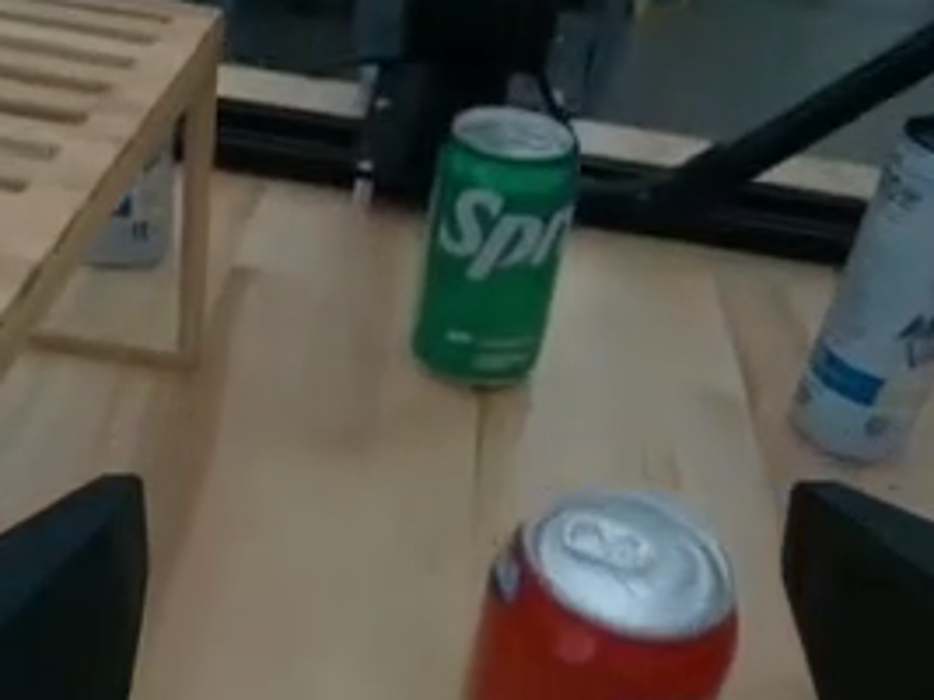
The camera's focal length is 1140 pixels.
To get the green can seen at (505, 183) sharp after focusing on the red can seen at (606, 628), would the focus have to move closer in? no
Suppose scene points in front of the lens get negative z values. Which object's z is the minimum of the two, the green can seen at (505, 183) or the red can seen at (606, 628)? the green can
